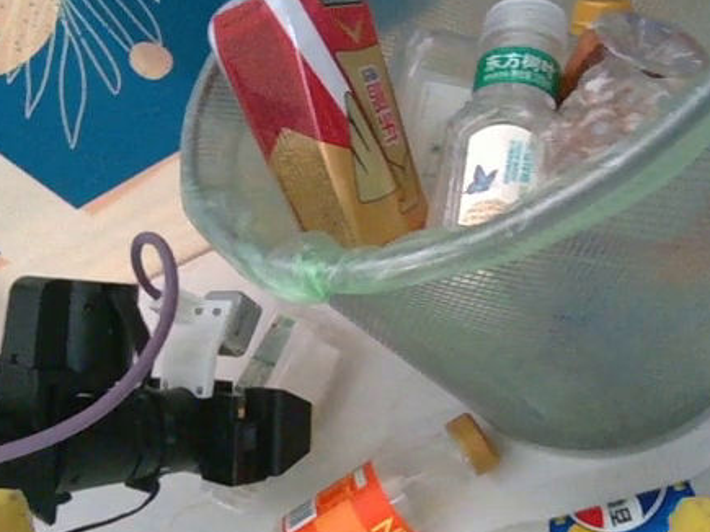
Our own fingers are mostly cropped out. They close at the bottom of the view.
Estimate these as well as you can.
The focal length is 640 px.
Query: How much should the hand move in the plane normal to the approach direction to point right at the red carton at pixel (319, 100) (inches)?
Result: 0.5 inches to the left and 0.9 inches up.
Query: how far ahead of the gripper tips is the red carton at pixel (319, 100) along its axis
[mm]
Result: ~225 millimeters.
